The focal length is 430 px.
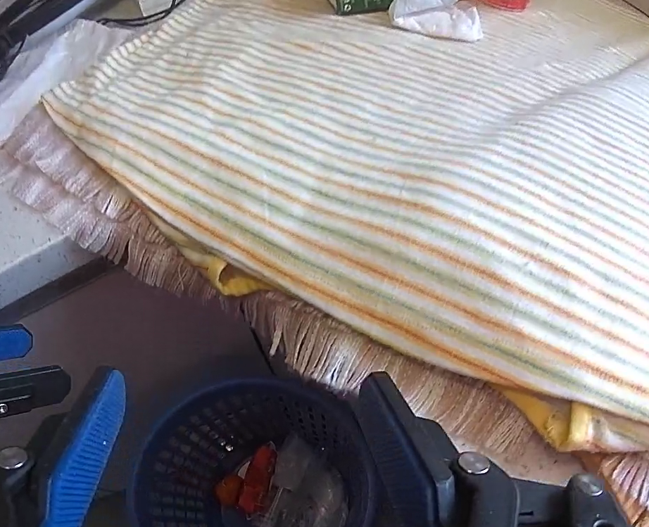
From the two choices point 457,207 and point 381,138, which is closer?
point 457,207

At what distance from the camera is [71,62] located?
0.35 metres

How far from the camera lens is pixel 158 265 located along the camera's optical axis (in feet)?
0.78

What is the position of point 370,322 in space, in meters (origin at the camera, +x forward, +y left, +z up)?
(0.180, -0.020, -0.024)

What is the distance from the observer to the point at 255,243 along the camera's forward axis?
20.4cm

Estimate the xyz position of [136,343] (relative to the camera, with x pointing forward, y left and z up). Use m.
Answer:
(0.390, 0.181, -0.080)

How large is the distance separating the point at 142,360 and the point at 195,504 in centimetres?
23.8

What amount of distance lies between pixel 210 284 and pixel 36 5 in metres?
0.50

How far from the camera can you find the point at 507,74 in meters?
0.27

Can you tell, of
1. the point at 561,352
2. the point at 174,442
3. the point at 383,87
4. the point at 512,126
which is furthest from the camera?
the point at 174,442

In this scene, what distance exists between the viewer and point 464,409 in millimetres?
165

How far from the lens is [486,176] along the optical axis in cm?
20.0

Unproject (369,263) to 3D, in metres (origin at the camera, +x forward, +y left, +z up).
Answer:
(0.187, -0.019, 0.000)

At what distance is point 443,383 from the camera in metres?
0.17

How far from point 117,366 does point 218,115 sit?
0.29 metres

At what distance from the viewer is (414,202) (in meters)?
0.20

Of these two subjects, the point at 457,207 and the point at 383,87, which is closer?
the point at 457,207

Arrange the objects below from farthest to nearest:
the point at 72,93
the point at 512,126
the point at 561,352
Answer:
the point at 72,93, the point at 512,126, the point at 561,352

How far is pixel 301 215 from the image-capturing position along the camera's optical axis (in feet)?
0.68

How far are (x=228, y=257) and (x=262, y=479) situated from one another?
15.23 inches

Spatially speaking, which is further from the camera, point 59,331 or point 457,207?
point 59,331

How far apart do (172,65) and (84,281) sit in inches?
7.16

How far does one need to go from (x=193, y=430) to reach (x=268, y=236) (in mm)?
357
